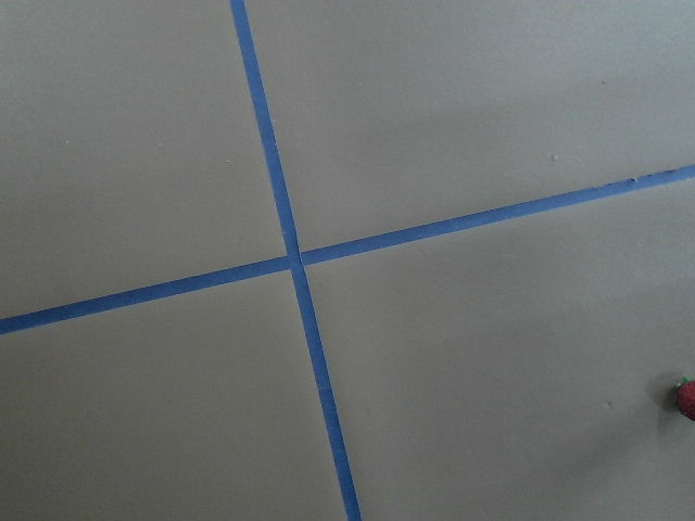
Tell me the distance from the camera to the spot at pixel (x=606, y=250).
Roughly 38.3 centimeters
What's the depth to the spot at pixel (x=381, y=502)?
Roughly 36.1 centimeters
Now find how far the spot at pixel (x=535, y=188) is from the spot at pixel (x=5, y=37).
Roughly 38.8 centimeters
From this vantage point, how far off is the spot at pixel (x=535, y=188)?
Roughly 37.8 centimeters
